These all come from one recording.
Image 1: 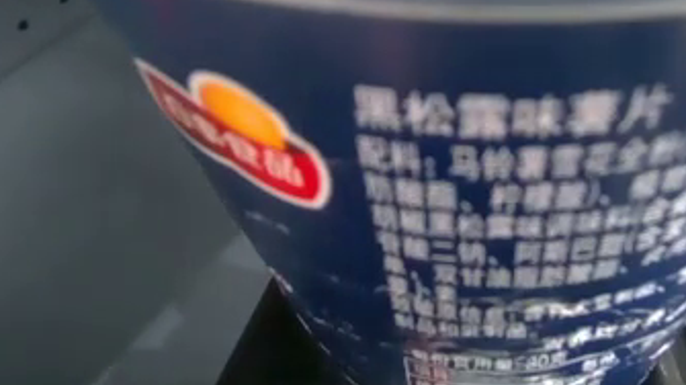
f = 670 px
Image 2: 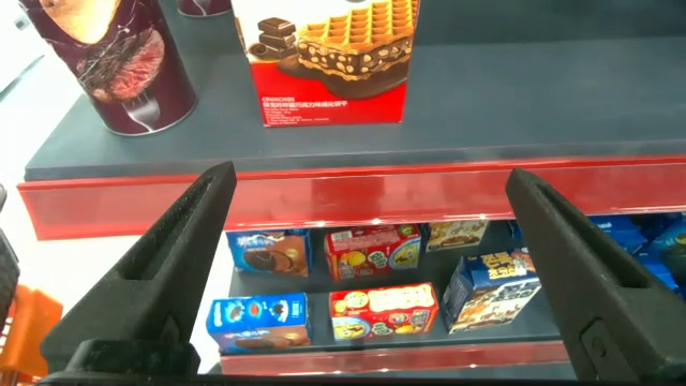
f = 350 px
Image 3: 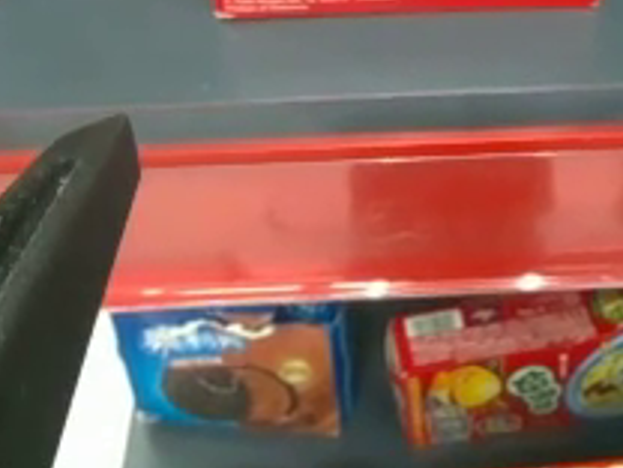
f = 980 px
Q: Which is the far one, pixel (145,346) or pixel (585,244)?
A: pixel (145,346)
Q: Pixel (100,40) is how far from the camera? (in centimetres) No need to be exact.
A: roughly 25 centimeters
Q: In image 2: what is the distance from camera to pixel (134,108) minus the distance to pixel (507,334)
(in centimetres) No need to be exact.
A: roughly -28 centimeters
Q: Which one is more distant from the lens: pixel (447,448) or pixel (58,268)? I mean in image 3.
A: pixel (447,448)
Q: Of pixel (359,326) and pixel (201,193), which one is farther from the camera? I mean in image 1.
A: pixel (201,193)
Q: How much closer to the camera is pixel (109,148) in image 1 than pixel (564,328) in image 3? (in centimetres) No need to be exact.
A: 21 centimeters
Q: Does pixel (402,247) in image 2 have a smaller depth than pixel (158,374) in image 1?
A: no
